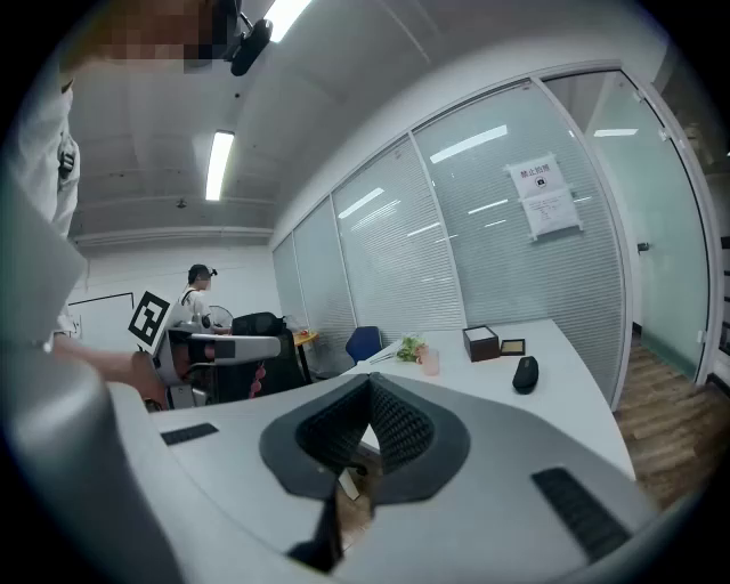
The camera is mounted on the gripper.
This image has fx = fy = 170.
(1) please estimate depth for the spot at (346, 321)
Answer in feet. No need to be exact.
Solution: around 6 feet
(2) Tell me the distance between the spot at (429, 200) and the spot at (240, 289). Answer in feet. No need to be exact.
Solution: around 11 feet
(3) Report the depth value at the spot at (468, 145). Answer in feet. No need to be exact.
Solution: around 3 feet
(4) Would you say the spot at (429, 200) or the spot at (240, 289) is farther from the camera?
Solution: the spot at (240, 289)
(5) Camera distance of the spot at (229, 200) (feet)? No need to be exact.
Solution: around 8 feet
